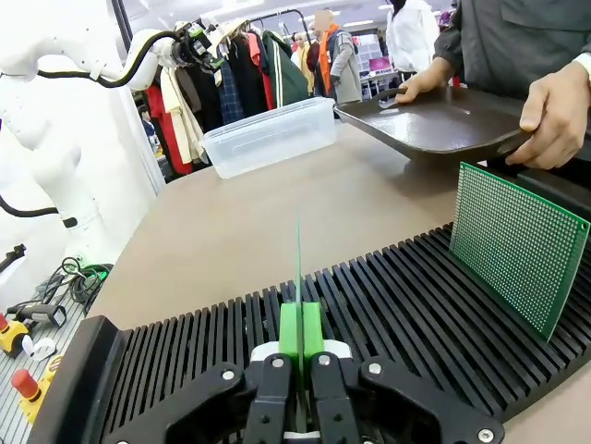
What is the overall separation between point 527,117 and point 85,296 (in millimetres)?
889

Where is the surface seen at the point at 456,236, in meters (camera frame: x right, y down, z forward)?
(0.128, 0.005, 0.246)

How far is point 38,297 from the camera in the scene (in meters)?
0.771

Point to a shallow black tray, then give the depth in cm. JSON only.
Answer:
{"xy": [442, 120], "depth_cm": 51.3}

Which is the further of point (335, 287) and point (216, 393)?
point (335, 287)

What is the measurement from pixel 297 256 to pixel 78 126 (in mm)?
1863

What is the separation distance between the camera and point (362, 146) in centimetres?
67.4

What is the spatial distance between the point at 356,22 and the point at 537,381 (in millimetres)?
9002

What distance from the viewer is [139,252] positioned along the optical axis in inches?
19.51

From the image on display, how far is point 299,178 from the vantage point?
1.966 ft

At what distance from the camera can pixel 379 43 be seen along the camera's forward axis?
744.0cm

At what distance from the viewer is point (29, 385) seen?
330 mm

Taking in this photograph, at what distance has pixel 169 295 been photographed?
0.346 m

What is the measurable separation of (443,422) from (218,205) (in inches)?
21.70

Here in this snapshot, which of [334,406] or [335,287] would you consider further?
[335,287]

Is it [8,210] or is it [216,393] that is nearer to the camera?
[216,393]

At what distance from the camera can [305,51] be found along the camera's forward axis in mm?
3833

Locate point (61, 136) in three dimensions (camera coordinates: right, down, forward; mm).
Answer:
(-627, -251, 711)
